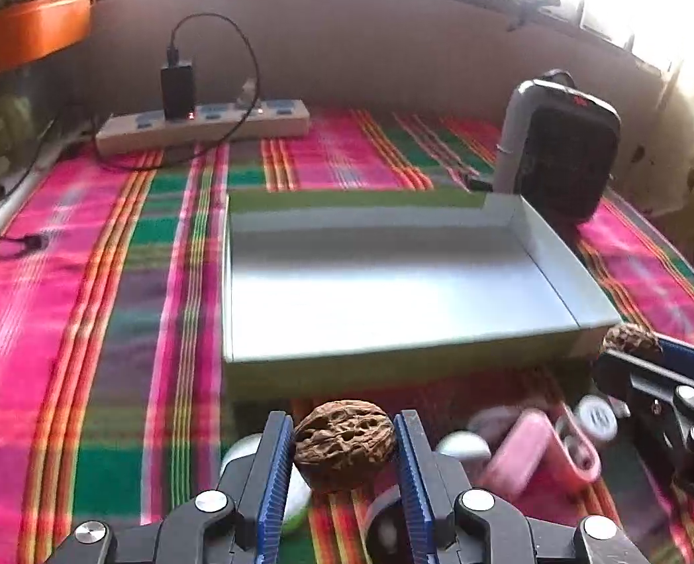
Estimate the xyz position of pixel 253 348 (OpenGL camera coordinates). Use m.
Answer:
(-0.051, -0.036, -0.217)

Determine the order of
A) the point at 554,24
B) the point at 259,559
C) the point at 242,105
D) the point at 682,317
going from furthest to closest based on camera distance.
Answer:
the point at 554,24 → the point at 242,105 → the point at 682,317 → the point at 259,559

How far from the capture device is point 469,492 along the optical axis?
0.07m

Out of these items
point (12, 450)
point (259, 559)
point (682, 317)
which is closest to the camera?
point (259, 559)

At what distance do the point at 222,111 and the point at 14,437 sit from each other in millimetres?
411

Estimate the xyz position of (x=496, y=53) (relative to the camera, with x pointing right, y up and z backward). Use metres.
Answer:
(0.240, 0.374, -0.555)

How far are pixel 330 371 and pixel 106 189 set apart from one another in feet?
1.01

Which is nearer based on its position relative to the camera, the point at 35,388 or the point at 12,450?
the point at 12,450

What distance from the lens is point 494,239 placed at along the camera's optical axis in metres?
0.33

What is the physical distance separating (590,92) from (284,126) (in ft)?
1.88

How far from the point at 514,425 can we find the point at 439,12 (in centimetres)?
58.5

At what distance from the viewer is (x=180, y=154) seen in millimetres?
407

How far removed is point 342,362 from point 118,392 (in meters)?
0.12

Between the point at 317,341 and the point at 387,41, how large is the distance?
50.8 cm

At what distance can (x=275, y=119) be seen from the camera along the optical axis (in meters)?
0.44

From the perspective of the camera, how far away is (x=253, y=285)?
25.5 centimetres

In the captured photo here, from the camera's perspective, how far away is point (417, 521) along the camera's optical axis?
0.240ft

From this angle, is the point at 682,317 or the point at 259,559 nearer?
the point at 259,559

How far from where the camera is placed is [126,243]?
0.28 m

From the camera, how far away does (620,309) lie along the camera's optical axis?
28.6 centimetres

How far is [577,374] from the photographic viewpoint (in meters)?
0.23

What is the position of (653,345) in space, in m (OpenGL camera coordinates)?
(0.132, -0.024, -0.138)

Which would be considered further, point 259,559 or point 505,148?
point 505,148
